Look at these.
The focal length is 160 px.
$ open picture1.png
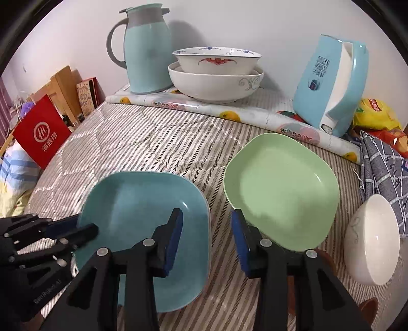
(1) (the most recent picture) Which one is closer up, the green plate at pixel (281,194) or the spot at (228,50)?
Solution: The green plate at pixel (281,194).
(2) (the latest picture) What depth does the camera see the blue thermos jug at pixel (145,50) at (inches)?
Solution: Roughly 9.8 inches.
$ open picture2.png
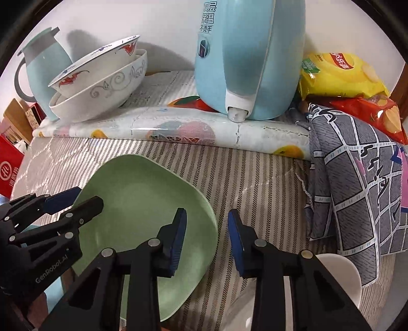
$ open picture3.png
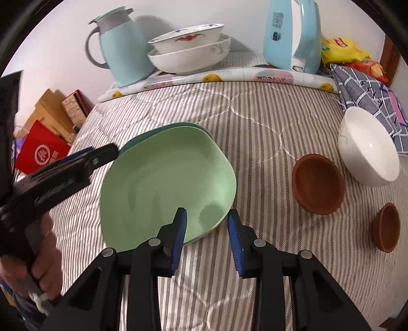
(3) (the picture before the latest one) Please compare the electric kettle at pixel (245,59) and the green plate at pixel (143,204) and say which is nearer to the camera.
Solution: The electric kettle.
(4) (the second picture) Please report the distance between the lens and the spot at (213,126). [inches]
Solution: Roughly 6.2 inches.
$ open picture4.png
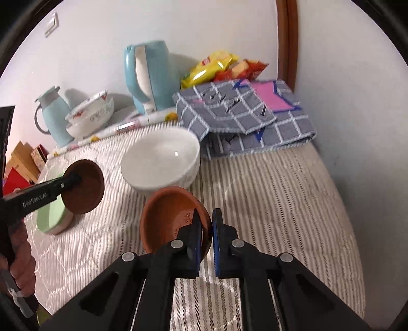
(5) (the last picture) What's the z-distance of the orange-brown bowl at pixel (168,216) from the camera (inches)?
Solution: Roughly 5.1 inches.
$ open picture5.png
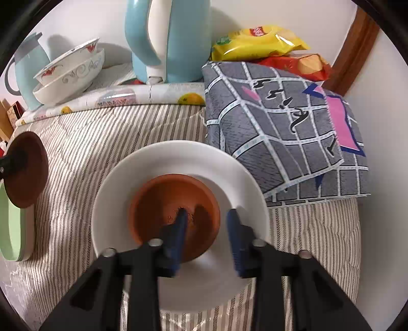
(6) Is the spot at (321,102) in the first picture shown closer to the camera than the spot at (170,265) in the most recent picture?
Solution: No.
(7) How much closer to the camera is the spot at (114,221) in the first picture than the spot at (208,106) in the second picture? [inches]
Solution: 1.8 inches.
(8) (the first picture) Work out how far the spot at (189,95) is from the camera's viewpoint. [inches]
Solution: Roughly 10.3 inches.
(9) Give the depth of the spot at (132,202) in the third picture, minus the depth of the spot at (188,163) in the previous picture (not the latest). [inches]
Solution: -2.4 inches.
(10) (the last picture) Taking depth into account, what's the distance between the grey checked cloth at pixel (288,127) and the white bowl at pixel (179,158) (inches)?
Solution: Roughly 5.2 inches.
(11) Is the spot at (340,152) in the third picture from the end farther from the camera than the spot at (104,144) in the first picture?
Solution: No.
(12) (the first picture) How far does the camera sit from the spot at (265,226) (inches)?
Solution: Roughly 6.5 inches.
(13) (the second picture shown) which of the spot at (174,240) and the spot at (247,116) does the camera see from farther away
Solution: The spot at (247,116).
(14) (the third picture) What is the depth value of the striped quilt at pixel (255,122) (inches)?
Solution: Roughly 8.8 inches.
